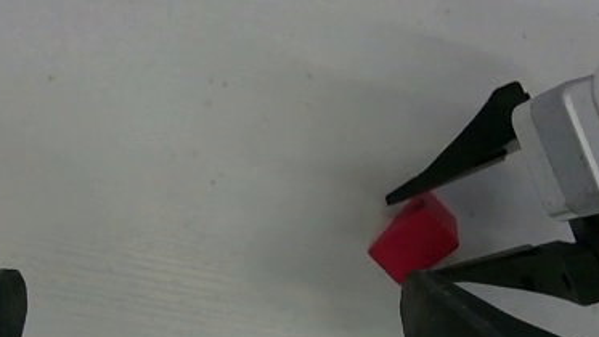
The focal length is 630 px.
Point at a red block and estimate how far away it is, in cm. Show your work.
Location: (418, 238)
Edge pixels: (385, 271), (447, 210)
Span in pixels = √((447 - 385)² + (271 - 210)²) = 87 px
True span ≈ 4.8 cm
Depth = focal length · true span / span in pixels = 630 · 4.8 / 87 = 34.8 cm
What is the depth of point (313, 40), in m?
0.38
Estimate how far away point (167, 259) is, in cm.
32.5
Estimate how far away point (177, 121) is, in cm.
34.3
